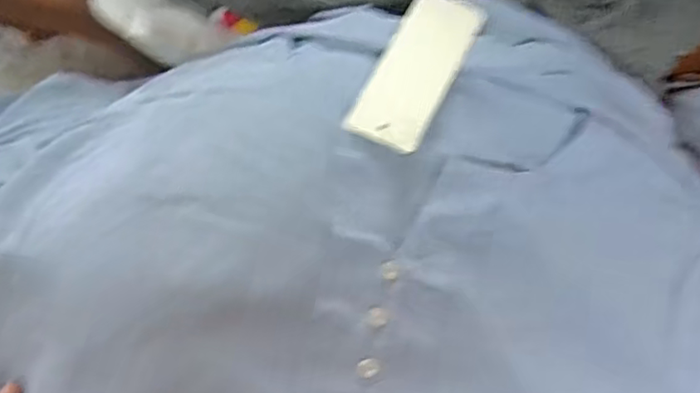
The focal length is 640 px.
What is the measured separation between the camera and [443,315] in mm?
381

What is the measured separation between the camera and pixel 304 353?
35.9 centimetres

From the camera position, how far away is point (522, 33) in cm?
42.1

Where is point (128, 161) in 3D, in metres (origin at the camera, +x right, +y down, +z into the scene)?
(-0.134, -0.021, 0.392)

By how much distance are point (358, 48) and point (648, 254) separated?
0.237m

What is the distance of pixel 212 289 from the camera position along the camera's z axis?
349 millimetres

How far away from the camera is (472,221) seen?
394 mm

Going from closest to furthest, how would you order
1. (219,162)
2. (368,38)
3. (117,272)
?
(117,272) → (219,162) → (368,38)

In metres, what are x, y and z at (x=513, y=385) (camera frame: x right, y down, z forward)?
(0.099, 0.115, 0.381)

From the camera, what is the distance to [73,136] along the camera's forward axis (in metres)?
0.442

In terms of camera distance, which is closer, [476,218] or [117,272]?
[117,272]

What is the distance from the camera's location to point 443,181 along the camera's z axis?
1.290ft

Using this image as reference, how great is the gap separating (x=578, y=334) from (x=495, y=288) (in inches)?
2.43

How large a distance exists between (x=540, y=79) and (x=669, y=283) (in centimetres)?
16.3

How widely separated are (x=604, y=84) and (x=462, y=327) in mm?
200

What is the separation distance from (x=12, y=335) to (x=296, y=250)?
168 mm

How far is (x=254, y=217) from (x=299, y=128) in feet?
0.214

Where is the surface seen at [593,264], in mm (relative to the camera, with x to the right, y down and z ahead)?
(157, 44, 405)

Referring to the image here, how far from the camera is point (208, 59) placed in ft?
1.497

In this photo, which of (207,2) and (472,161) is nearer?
(472,161)

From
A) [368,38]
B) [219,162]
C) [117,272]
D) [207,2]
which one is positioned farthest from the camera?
[207,2]

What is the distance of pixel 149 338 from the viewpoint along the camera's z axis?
33.4 cm
